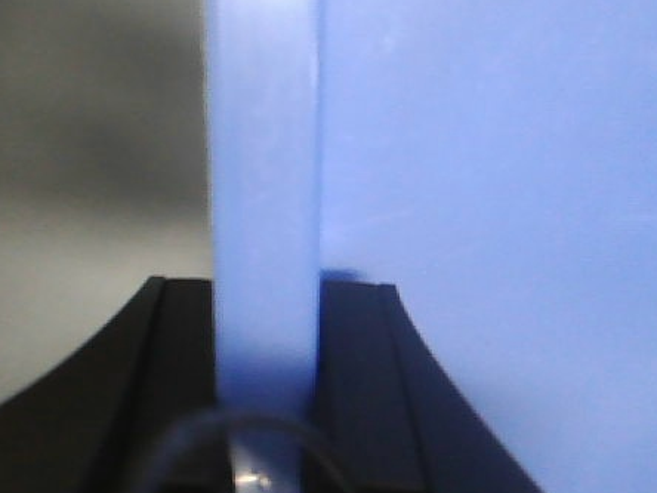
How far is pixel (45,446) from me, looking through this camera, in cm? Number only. 6.6
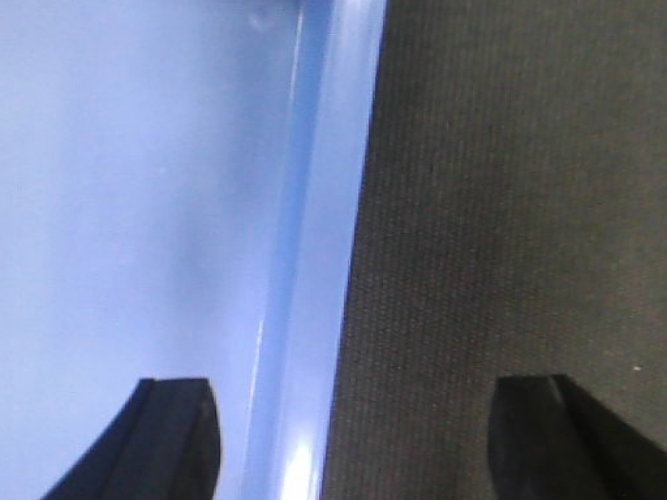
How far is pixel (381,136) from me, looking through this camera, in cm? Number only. 24.4
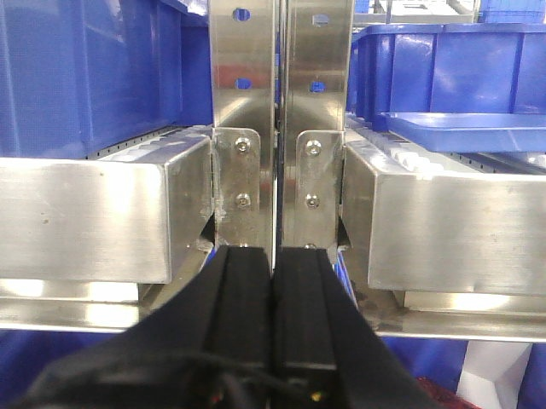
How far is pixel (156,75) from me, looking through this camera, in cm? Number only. 54.8
